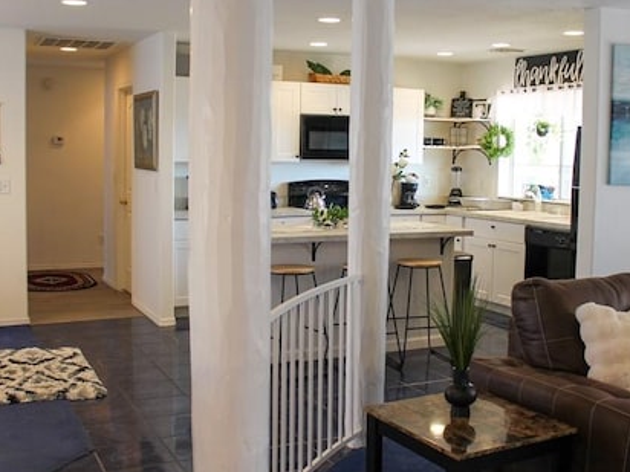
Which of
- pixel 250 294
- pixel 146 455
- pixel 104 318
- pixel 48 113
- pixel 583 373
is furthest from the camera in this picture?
pixel 48 113

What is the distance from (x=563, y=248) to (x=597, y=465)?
387 cm

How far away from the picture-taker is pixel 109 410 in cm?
464

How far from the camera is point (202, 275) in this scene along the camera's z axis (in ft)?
7.50

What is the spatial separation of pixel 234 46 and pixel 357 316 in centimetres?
212

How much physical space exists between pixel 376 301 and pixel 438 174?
4778mm

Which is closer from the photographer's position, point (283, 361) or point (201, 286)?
point (201, 286)

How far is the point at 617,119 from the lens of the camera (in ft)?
17.2

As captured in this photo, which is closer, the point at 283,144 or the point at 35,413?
the point at 35,413

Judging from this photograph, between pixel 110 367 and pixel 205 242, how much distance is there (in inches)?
137

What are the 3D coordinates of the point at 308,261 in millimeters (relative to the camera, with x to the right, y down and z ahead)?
(-46, 175, 5560)

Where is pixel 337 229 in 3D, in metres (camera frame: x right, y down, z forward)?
(0.15, -0.04, 5.58)

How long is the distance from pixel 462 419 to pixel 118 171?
602cm

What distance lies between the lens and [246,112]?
2234mm

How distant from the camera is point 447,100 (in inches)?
340

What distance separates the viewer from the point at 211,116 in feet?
7.35

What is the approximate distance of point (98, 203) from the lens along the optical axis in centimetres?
975

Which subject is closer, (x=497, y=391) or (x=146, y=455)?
(x=497, y=391)

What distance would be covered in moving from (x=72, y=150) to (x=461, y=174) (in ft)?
14.7

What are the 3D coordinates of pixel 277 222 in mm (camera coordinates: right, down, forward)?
(-329, -123, 7218)

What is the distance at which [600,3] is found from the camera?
16.5 ft

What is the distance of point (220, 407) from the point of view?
2.31m

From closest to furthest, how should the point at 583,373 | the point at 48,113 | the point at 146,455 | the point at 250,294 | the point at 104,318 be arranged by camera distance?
the point at 250,294 → the point at 583,373 → the point at 146,455 → the point at 104,318 → the point at 48,113
